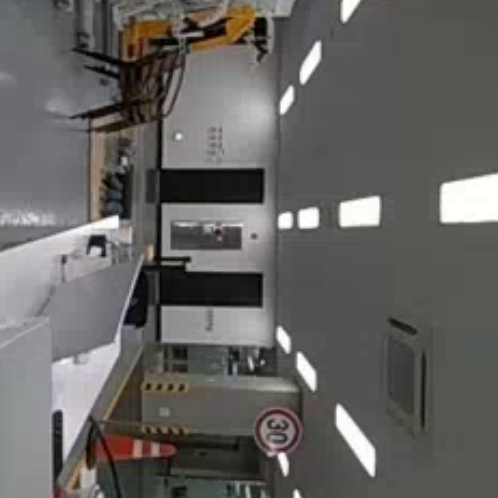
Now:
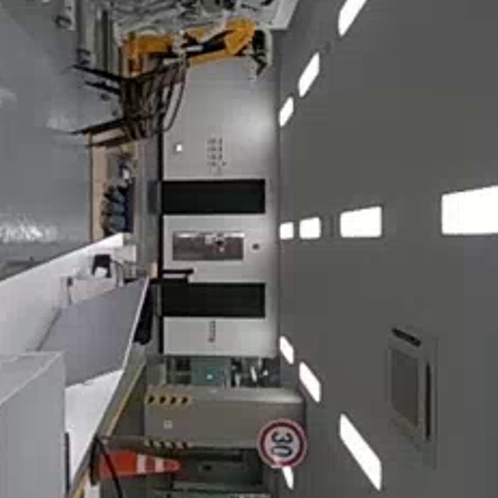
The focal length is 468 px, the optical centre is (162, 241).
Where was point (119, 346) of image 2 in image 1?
[111, 321]
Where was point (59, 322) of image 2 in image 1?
[52, 299]
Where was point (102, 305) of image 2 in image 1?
[95, 282]
